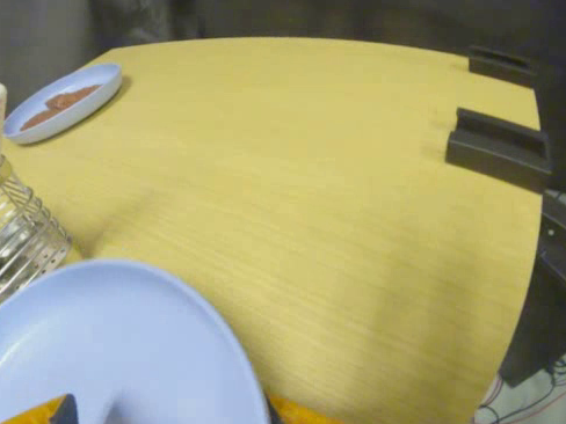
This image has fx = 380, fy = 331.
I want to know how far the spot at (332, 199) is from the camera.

Roughly 25.0 centimeters.

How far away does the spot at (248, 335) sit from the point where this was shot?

Roughly 18.8 centimeters.

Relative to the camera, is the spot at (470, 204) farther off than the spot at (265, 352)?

Yes.

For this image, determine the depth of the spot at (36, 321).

Roughly 17.9 centimeters.

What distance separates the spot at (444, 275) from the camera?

Roughly 19.5 centimeters.

